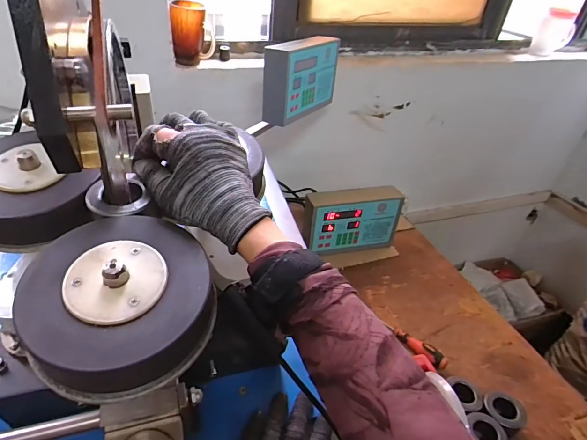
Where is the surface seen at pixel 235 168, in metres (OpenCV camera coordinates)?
(-0.051, -0.045, 0.324)

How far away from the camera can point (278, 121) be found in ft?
2.560

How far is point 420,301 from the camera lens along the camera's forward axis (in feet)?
2.724

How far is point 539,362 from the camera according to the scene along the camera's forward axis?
2.409 ft

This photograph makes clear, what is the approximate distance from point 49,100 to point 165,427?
0.879ft

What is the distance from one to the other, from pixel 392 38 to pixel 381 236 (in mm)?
534

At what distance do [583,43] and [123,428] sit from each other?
1591 mm

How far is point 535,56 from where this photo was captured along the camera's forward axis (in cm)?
112.6

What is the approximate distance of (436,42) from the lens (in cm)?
106.3

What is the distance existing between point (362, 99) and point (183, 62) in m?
0.483

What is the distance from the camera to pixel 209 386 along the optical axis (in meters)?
0.444

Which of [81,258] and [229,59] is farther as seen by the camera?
[229,59]

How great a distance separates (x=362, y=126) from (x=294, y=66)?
1.388 feet

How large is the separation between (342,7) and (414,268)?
683mm

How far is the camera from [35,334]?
22.3cm

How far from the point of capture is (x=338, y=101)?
1036 mm

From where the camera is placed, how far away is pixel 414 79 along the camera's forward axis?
3.327 ft

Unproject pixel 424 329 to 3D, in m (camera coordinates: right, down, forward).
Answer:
(0.265, 0.225, 0.785)

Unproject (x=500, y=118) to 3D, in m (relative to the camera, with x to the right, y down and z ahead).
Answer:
(0.585, -0.290, 1.112)

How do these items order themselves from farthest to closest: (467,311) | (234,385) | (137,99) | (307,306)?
(467,311)
(137,99)
(234,385)
(307,306)

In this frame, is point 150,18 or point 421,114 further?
point 421,114

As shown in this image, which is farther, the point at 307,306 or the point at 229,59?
the point at 229,59

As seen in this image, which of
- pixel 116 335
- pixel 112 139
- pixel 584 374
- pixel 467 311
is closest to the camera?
pixel 116 335
